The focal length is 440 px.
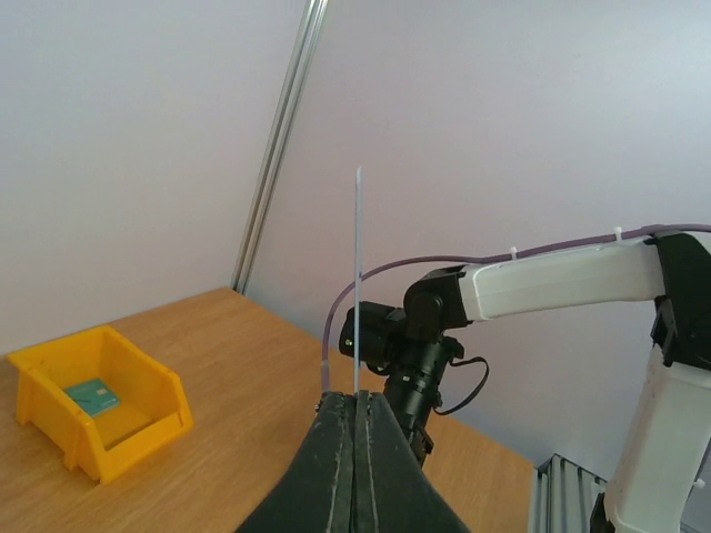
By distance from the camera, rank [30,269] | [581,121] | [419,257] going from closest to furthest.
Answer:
[30,269] → [581,121] → [419,257]

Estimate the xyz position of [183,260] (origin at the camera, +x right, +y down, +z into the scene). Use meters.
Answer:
(-0.317, -0.005, 0.817)

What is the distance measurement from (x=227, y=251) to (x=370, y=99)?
16.79 inches

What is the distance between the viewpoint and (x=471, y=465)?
683 mm

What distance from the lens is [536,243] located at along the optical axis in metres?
0.730

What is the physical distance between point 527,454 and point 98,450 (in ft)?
2.313

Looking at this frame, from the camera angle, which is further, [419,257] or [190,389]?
[419,257]

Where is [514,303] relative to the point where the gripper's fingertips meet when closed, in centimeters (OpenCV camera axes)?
(15.9, 0.6, 32.9)

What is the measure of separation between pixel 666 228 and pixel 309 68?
26.69 inches

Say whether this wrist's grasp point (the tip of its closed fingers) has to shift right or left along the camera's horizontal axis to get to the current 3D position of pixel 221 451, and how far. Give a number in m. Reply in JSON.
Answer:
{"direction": "left", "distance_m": 0.166}

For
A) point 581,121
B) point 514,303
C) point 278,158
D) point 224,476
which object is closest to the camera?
point 514,303

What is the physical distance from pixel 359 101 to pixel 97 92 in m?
0.439

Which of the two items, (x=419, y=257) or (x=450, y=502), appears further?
(x=419, y=257)

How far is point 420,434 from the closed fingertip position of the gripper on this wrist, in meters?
0.382

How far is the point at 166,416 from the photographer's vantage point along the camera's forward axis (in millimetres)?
542

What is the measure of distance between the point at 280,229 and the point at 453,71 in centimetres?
45.8

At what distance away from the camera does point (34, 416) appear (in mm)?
488

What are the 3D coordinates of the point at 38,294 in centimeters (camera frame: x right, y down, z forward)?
(-42.9, 4.3, 58.9)

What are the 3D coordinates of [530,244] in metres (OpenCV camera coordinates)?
(0.302, -0.031, 0.734)

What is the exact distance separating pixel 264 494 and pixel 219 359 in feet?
0.872

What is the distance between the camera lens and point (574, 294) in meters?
0.401

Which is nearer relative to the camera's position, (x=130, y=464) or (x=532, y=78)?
(x=130, y=464)

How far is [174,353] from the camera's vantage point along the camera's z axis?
27.41 inches

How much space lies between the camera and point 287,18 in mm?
780

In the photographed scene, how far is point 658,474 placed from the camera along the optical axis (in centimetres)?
39.9

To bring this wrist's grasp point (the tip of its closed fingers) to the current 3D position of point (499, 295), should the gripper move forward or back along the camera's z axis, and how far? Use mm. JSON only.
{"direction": "forward", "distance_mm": 334}

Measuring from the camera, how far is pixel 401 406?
45.3cm
